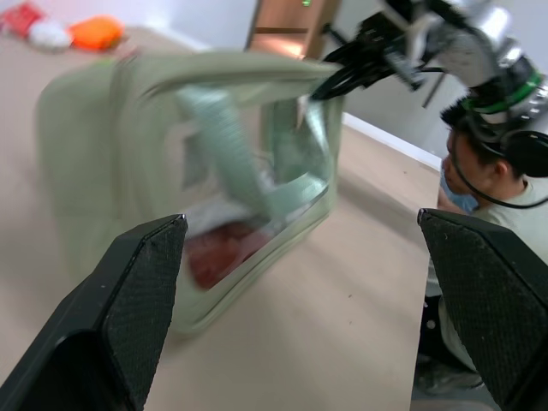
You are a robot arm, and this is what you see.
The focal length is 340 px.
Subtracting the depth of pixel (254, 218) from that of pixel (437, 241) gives -0.166 meters.
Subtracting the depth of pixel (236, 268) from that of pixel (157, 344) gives -0.183 meters.
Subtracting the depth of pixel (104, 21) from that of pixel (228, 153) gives -0.422 meters.
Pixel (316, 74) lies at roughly 0.279 meters from the camera.
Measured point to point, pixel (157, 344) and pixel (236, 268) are 0.184 meters apart.
